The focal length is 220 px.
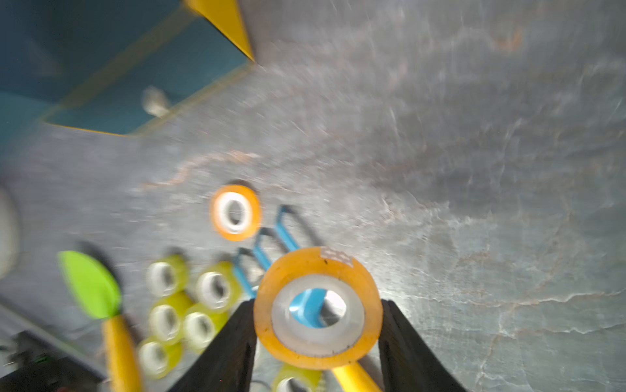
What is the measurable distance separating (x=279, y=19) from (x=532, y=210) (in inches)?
10.19

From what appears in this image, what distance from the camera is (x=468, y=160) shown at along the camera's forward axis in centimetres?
16.9

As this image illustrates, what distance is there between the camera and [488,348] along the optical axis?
0.555 ft

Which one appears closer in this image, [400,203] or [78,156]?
[400,203]

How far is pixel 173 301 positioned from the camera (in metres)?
0.25

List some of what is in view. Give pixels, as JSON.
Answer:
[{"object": "orange transparent tape roll", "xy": [318, 263]}]

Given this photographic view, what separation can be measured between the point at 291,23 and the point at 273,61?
0.118ft

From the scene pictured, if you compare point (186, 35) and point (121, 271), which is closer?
point (186, 35)

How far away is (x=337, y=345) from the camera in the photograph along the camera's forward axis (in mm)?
89

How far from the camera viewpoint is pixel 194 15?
14.9cm

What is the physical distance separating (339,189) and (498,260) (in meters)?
0.13

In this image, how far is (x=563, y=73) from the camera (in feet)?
0.49

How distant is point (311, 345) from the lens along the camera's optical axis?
0.09 meters

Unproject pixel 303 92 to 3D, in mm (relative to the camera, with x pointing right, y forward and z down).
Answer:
(-10, 206, -85)

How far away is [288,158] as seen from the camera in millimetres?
213

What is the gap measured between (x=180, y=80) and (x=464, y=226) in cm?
27.1

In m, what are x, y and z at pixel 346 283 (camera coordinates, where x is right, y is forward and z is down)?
(0.012, 0.082, 0.032)

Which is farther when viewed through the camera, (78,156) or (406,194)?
(78,156)
